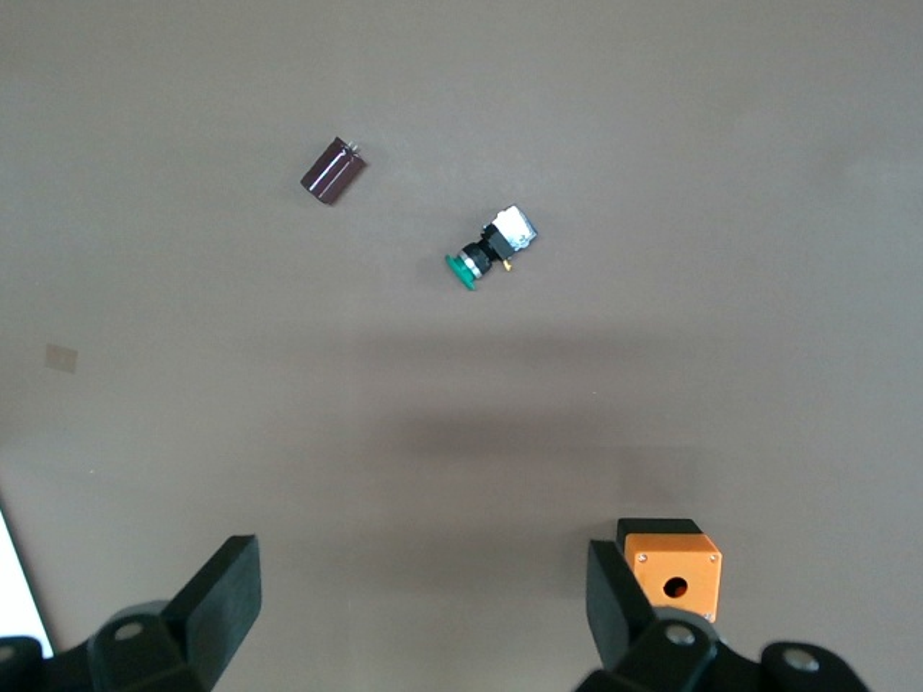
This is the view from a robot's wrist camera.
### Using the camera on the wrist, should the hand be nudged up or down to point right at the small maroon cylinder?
up

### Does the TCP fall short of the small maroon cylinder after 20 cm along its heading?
yes

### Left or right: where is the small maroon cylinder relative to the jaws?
left

